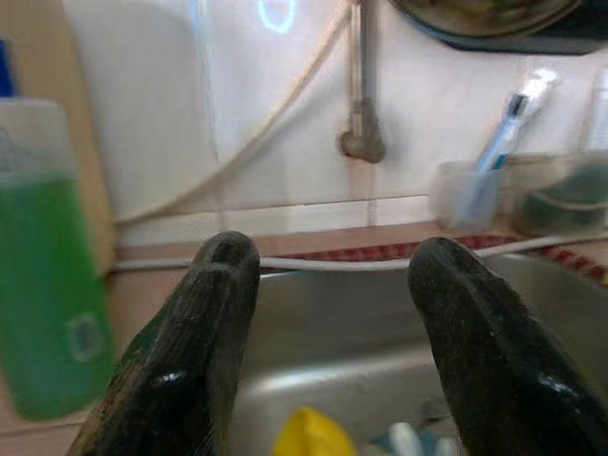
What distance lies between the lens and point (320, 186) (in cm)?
47.0

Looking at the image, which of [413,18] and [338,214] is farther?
[338,214]

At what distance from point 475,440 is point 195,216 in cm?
41.7

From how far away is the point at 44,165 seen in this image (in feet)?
0.606

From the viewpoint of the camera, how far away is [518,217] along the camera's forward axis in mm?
442

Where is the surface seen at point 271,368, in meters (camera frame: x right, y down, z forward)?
(-0.039, 0.157, 0.419)

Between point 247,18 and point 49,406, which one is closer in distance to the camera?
point 49,406

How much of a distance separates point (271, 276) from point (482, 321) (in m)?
0.338

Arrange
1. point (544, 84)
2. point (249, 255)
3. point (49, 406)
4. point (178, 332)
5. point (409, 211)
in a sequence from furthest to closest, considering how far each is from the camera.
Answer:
point (409, 211) → point (544, 84) → point (49, 406) → point (249, 255) → point (178, 332)

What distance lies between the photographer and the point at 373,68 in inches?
17.20

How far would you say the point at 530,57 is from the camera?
1.533 feet

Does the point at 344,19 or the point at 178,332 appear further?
the point at 344,19

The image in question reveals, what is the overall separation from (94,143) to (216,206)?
0.462ft

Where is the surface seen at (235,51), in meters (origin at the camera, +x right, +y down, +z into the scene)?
(-0.077, -0.186, 0.407)

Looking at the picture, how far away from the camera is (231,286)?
74mm

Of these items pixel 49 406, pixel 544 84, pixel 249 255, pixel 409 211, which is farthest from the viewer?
pixel 409 211

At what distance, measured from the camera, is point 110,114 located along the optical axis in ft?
1.315

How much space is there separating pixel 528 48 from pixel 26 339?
1.808 feet

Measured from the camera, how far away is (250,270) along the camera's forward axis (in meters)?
0.092

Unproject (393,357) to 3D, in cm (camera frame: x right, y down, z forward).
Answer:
(10.4, 15.8, 45.6)

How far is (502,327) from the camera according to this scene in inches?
2.53

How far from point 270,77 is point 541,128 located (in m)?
0.359
